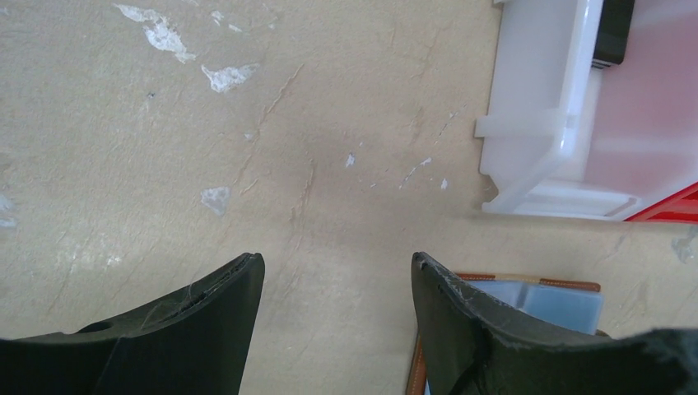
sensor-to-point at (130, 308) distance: 8.0 inches.
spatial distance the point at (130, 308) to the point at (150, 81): 5.1 inches.
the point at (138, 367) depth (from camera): 2.4 inches.
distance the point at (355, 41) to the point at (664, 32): 8.0 inches.
